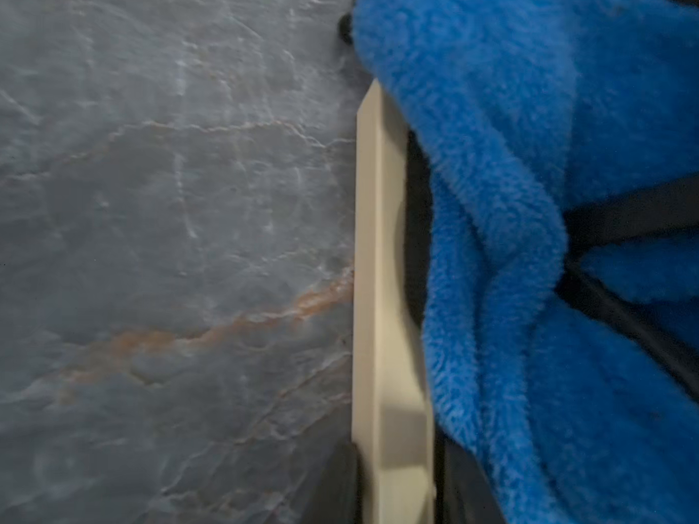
The alignment correction needed for the blue plush cloth near x=573, y=90 in the tool frame is 5 centimetres to the right and 9 centimetres up.
Measured along the approach axis, the fingertips are short of the blue plush cloth near x=573, y=90 by 3 centimetres.
